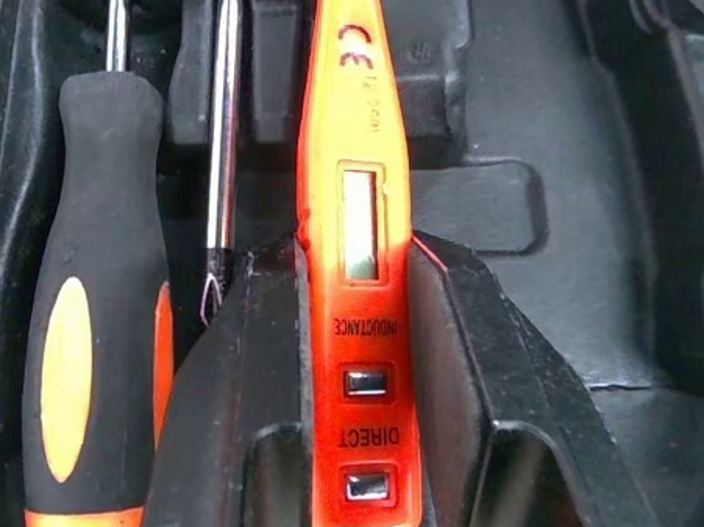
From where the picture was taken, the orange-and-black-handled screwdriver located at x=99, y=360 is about 0.094 meters away.
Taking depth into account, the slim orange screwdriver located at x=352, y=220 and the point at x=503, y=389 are 0.037 meters apart.
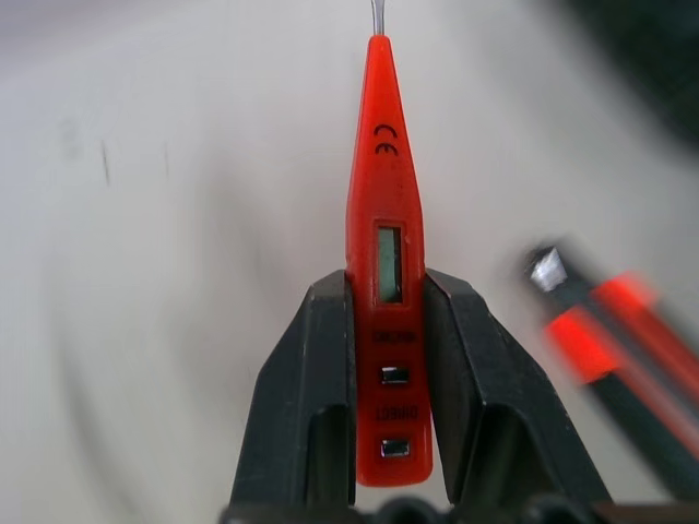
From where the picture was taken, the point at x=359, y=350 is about 0.083 meters away.
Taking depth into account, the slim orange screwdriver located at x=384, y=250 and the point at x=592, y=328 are 0.059 meters apart.
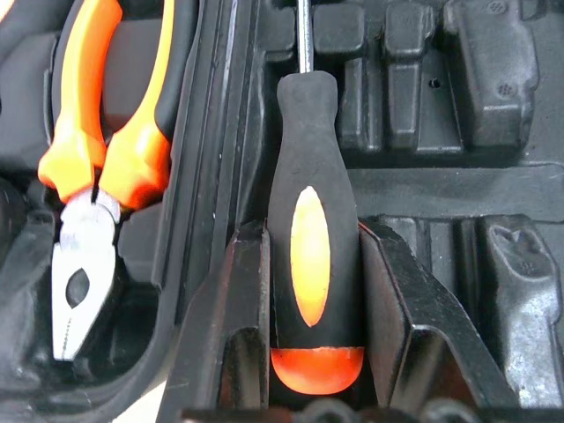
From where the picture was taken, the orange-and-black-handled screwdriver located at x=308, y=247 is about 0.077 meters away.
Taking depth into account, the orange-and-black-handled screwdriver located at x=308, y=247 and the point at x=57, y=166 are 0.088 meters apart.
